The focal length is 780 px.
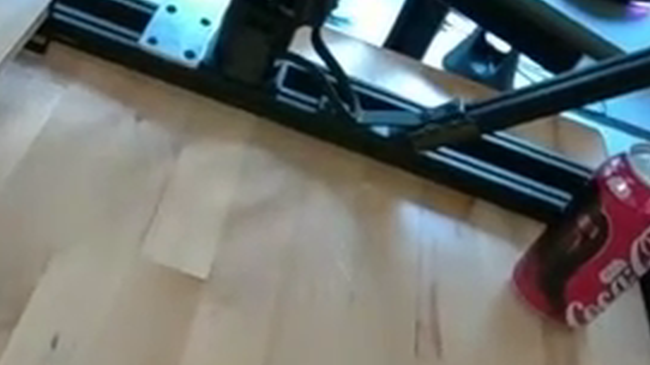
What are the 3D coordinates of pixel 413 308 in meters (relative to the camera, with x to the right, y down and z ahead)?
(0.057, 0.086, 0.536)

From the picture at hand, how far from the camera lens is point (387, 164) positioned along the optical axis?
647 millimetres

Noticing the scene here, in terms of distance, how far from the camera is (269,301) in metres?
0.487

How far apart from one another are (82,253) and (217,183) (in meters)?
0.125

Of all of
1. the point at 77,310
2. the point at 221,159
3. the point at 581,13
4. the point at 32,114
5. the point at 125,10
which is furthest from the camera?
the point at 581,13

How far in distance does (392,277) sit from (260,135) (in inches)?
6.04

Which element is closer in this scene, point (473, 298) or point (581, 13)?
point (473, 298)

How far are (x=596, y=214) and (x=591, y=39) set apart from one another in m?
0.327

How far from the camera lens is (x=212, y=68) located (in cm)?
61.7

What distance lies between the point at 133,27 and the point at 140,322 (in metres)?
0.298

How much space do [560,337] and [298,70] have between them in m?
0.290

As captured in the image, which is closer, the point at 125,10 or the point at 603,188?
the point at 603,188

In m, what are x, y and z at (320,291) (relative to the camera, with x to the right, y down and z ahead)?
(-0.005, 0.072, 0.513)

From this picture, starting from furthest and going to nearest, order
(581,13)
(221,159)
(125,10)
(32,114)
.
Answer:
(581,13)
(125,10)
(221,159)
(32,114)

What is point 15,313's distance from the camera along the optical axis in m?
0.405

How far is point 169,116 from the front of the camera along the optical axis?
1.921ft

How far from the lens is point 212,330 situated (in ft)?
1.485

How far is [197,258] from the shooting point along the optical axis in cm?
49.2

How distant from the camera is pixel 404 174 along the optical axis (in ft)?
2.124

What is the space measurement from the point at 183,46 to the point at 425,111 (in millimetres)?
195

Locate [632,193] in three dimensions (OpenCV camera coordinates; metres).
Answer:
(0.182, 0.010, 0.520)

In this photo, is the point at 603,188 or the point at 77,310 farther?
the point at 603,188

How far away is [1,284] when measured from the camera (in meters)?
0.415
